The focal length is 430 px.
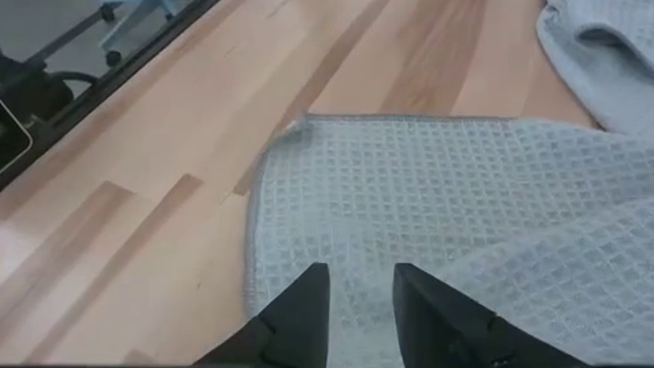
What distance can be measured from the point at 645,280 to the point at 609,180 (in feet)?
0.221

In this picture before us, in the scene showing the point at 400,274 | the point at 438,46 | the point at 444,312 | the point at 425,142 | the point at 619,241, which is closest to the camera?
the point at 444,312

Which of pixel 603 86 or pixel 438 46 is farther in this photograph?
pixel 438 46

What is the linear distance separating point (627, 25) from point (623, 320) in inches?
9.03

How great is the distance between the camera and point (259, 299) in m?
0.207

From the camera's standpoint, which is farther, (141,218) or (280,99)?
(280,99)

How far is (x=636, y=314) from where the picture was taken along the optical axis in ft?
0.600

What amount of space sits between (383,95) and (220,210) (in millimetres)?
142

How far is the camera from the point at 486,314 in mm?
74

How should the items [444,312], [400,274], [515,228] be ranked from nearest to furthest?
[444,312], [400,274], [515,228]

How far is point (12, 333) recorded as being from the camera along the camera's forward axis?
0.203 meters

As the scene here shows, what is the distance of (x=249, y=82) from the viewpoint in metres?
0.320

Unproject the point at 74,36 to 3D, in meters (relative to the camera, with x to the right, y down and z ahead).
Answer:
(-0.950, -0.556, 1.608)

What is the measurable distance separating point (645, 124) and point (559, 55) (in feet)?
0.262

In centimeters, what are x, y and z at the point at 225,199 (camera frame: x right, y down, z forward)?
(-6.0, 0.9, 25.2)

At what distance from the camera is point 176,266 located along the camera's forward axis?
0.225 meters

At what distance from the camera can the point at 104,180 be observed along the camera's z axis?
0.263 metres

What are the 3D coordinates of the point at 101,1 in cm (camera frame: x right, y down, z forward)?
(-87.2, -70.5, 166.6)

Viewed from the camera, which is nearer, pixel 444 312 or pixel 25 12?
pixel 444 312

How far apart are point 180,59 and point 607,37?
319 mm

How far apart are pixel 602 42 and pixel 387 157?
19.0 centimetres

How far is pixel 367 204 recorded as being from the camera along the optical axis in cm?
24.3

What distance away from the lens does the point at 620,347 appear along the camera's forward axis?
176mm
